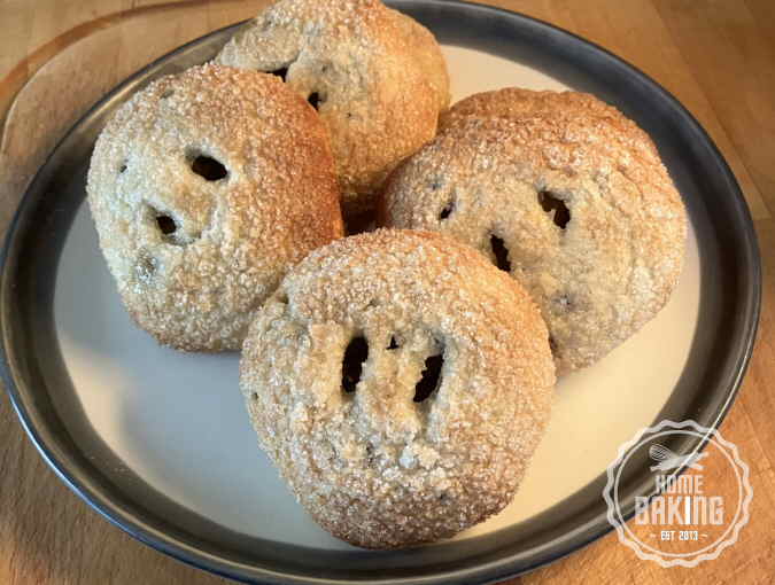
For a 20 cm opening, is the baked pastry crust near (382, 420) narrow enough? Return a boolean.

True

